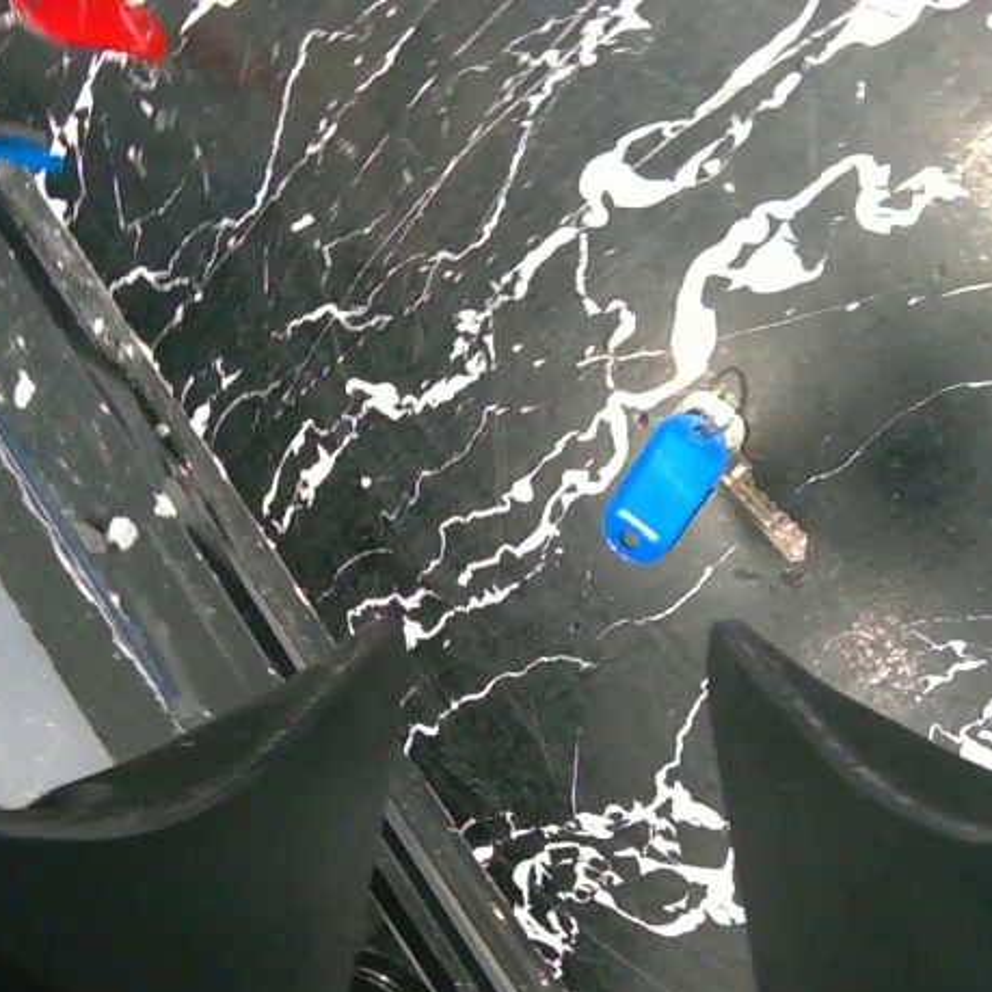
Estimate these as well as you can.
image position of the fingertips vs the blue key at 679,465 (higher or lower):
lower
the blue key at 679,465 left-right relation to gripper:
right
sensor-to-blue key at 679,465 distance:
9.2 inches
